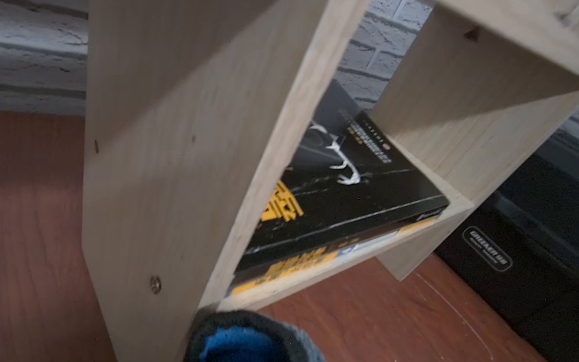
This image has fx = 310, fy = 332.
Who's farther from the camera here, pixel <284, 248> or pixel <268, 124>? pixel <284, 248>
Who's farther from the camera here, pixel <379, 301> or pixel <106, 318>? pixel <379, 301>
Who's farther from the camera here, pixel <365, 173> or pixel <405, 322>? pixel <405, 322>
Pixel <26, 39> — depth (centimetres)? ~29.3 cm
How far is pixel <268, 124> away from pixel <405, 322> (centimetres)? ~34.8 cm
